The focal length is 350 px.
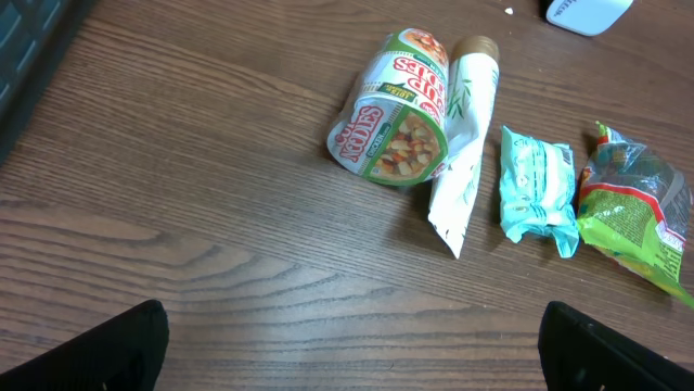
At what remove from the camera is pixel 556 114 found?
0.400 metres

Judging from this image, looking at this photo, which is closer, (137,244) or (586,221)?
(137,244)

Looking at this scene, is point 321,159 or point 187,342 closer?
point 187,342

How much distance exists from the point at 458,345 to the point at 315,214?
15.7 centimetres

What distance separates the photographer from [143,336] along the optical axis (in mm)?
85

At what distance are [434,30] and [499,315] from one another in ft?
1.004

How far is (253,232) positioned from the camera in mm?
273

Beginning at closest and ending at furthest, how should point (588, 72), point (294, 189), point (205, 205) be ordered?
point (205, 205)
point (294, 189)
point (588, 72)

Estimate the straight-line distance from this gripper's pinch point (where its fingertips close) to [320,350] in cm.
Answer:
18.1

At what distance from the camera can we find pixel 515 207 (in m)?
0.309

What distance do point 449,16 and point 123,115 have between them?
0.357 meters

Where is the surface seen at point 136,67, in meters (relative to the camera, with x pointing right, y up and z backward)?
(-0.179, 0.108, -0.294)

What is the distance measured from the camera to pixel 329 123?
1.056 feet

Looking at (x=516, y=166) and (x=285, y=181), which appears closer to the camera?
(x=285, y=181)

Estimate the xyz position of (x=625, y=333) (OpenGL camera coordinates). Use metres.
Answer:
(0.259, -0.129, -0.327)

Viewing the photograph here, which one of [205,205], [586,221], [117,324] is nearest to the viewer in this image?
[117,324]

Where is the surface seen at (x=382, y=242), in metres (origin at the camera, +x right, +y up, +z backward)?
(0.028, -0.039, -0.297)

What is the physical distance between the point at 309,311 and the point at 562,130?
13.37 inches

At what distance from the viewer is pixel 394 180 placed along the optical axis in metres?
0.302

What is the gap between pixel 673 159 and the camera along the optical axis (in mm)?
427

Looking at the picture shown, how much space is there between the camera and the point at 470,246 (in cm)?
31.6

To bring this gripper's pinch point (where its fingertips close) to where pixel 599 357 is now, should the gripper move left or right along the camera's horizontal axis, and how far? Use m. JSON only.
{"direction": "right", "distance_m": 0.050}

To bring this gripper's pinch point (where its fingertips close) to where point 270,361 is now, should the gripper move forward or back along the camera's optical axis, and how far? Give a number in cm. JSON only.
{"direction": "forward", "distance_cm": 15.2}

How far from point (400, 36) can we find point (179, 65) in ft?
0.628

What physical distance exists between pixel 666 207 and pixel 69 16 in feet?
1.801

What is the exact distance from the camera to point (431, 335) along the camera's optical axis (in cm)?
28.1

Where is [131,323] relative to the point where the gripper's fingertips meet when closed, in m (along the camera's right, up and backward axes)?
(-0.049, 0.005, 0.015)
